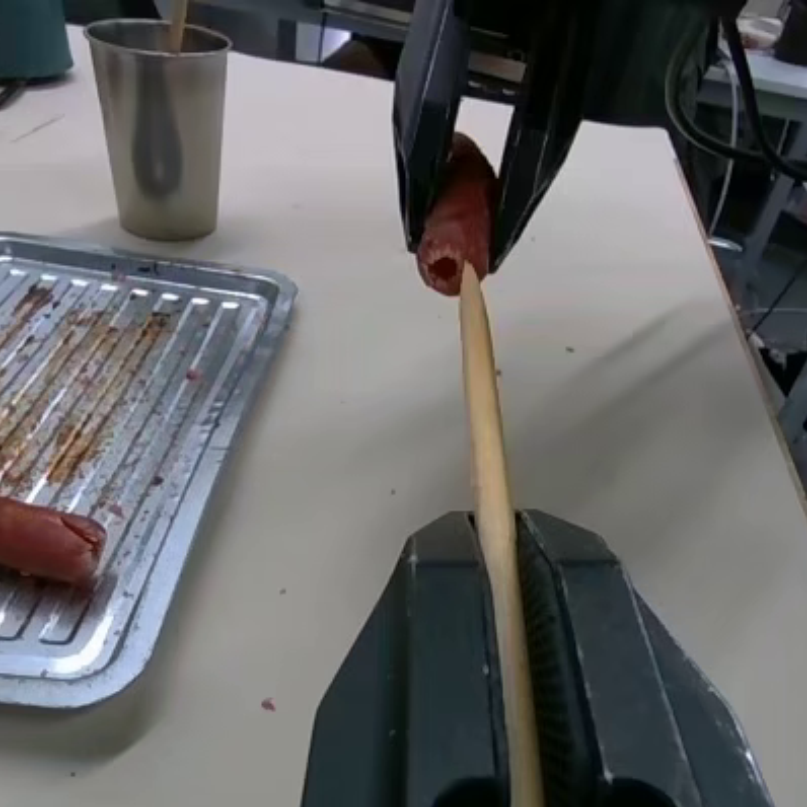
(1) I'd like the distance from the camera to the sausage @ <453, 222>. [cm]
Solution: ~16.1 cm
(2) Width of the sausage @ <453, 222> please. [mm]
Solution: ~13 mm
